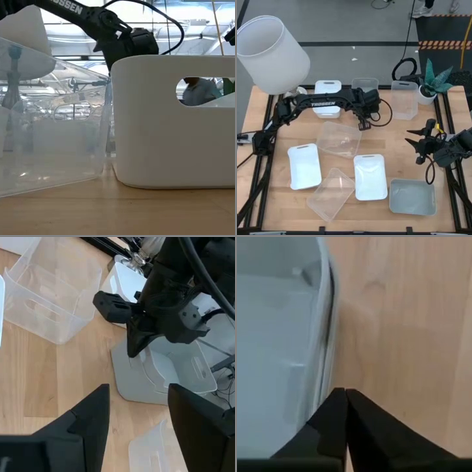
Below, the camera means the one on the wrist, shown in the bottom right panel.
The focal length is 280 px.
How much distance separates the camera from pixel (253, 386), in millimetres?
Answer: It's about 159 millimetres away.
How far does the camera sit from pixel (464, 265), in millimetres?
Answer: 161 millimetres or so.
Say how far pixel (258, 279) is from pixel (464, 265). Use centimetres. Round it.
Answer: Somewhere around 12 centimetres.
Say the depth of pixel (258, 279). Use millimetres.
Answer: Around 160 millimetres.
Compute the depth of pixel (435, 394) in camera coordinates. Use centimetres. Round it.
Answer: About 16 centimetres from the camera.
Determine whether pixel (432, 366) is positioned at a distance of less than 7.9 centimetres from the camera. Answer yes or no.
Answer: No
